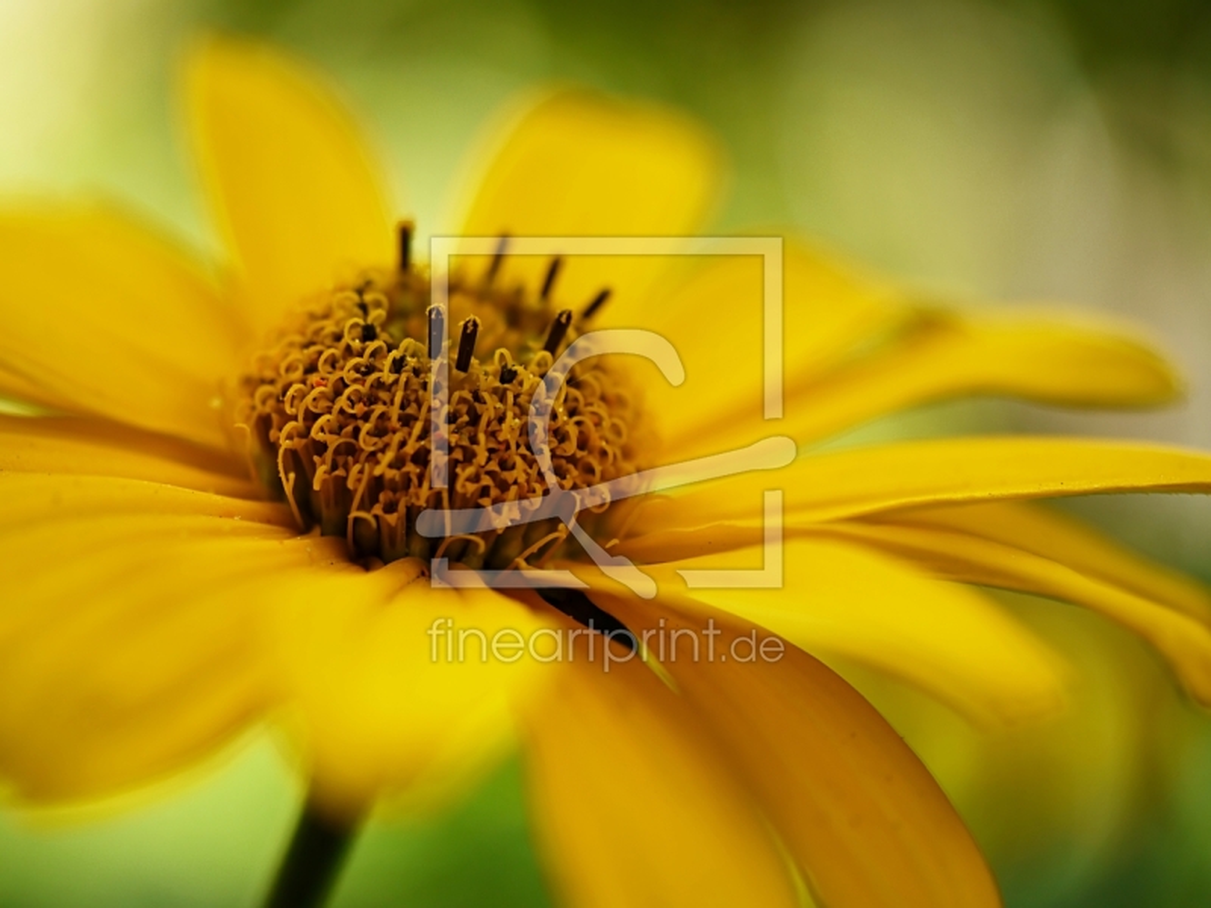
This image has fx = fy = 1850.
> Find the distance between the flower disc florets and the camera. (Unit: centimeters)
7
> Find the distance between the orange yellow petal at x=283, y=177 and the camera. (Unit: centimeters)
9
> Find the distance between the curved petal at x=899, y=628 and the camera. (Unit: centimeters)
6
